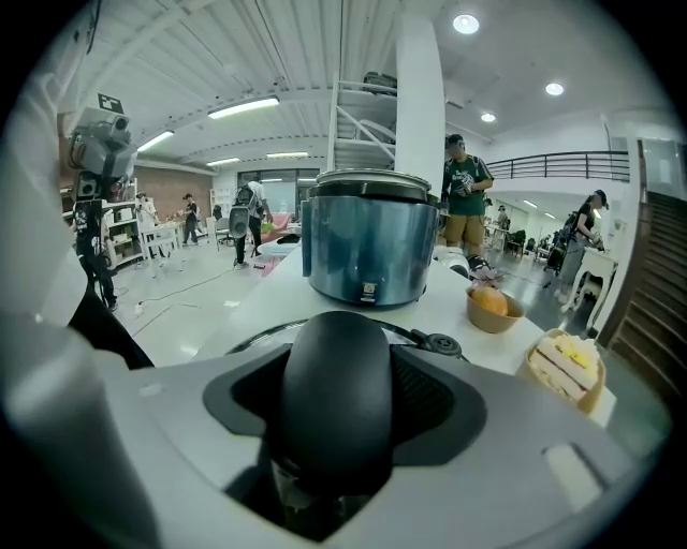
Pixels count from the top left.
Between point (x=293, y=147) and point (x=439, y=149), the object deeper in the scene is point (x=293, y=147).
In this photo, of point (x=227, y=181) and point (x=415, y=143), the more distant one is point (x=227, y=181).
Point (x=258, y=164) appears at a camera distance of 193 inches.
